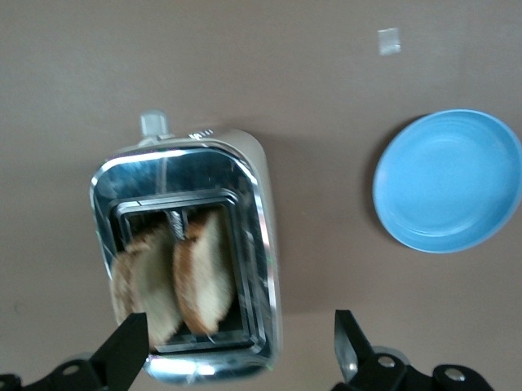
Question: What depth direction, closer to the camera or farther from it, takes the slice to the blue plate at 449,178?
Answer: farther

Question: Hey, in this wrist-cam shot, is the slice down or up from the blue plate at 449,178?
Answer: down

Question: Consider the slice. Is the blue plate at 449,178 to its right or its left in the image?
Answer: right

